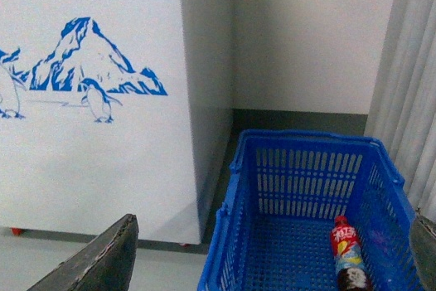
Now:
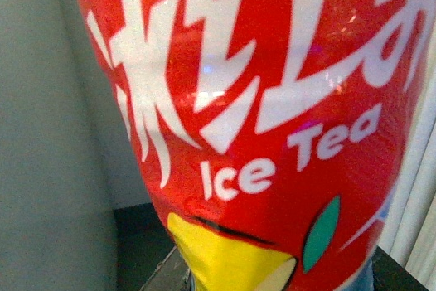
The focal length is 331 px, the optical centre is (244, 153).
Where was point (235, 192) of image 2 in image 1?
out of view
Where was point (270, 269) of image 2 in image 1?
out of view
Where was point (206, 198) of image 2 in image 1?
out of view
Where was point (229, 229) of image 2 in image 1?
moved
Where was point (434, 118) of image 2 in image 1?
out of view
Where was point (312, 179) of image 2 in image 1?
out of view
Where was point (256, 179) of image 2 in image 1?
out of view
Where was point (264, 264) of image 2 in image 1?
out of view
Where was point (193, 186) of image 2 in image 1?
out of view
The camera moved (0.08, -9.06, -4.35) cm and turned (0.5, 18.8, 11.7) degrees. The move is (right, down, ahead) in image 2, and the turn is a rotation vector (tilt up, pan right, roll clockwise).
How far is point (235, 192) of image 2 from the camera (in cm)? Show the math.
Match in image 1: out of view, so can't triangulate
Estimated depth ~ 6.0 cm
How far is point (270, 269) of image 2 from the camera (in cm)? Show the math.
Match in image 1: out of view, so can't triangulate
Estimated depth ~ 6.0 cm
